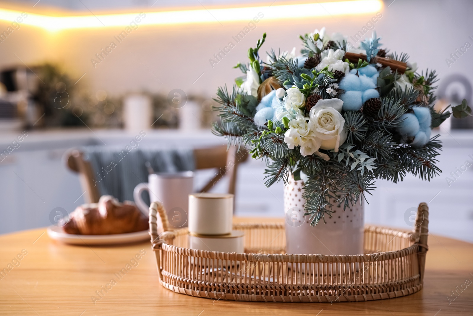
Which of the wicker tray seen at <291, 271> and the croissant seen at <106, 218> is the physically bigger object? The wicker tray.
What's the camera depth reading for the white plate seen at <97, 238>? (Unit: centimetres) 134.4 cm.
Which is farther out, the white ceramic vase seen at <322, 233> or the croissant seen at <106, 218>? The croissant.
How long do you think the white plate seen at <97, 238> is? (Unit: centimetres) 19.0 cm.
